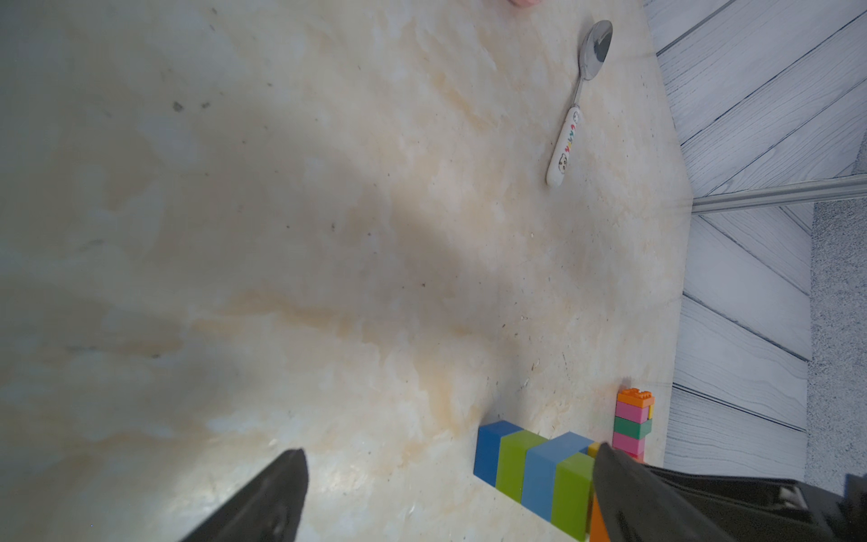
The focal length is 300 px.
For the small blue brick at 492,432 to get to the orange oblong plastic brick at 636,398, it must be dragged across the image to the right.
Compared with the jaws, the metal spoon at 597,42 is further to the right in the image.
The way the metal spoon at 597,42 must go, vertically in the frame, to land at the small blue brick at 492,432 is down.
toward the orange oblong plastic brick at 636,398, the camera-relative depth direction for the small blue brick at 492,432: farther
